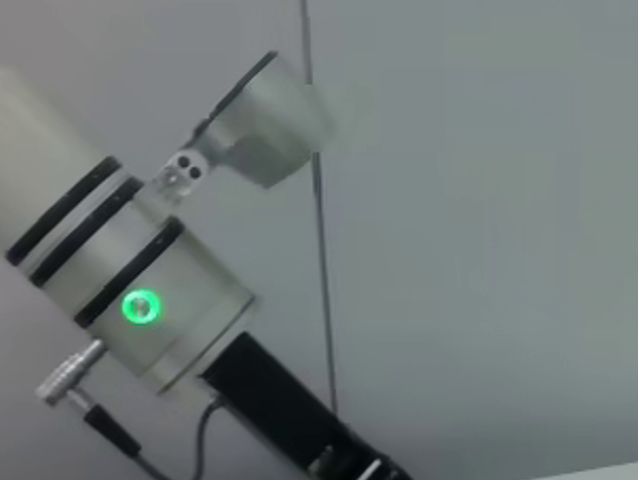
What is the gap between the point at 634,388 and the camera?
844mm

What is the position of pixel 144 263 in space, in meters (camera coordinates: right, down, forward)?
(-0.065, 0.009, 0.489)

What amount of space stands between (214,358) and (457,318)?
34.4 cm

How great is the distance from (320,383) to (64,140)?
1.178 ft

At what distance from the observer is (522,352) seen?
0.828 metres

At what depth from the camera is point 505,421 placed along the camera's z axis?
2.749ft

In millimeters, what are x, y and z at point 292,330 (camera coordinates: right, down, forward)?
(-16, 57, 805)

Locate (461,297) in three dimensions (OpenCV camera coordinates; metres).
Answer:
(0.091, 0.037, 0.814)

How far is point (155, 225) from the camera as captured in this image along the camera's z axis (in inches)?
19.51

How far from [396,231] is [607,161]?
14.3cm

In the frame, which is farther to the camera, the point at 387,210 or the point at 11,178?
the point at 387,210

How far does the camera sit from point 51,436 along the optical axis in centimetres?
80.1

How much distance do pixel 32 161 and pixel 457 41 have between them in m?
0.355

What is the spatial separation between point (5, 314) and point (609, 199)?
0.377 m

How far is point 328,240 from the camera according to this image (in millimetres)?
794

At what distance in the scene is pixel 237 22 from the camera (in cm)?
75.6

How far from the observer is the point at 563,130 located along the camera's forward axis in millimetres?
794

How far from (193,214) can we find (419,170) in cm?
14.0

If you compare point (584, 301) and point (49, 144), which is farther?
point (584, 301)

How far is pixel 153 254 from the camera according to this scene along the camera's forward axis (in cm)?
49.1
